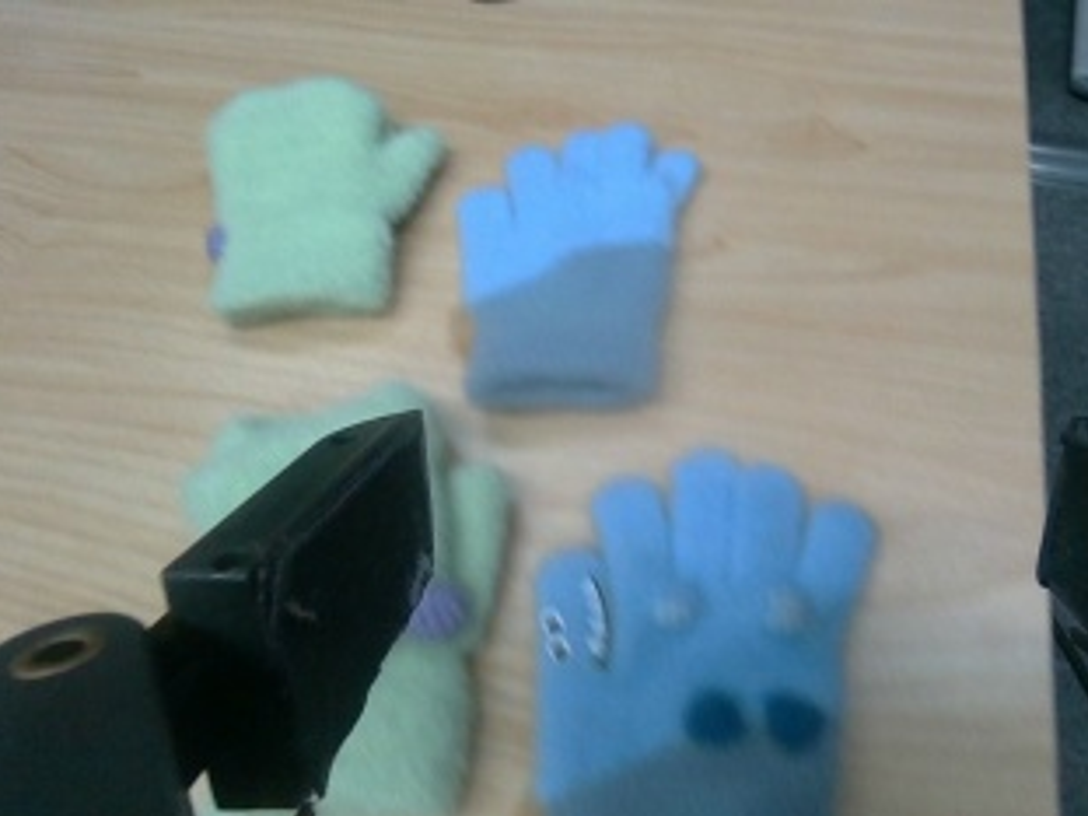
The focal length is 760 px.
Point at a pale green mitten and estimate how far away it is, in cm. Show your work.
Location: (323, 169)
Opposite edges: (216, 201), (419, 196)
Size in pixels = sqrt((419 - 216)^2 + (201 - 196)^2) = 203 px
Real size: about 7.1 cm
Distance = focal length * real size / size in pixels = 760 * 7.1 / 203 = 26.6 cm
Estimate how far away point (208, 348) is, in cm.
25.6
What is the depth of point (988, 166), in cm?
28.6
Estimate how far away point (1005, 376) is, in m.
0.235
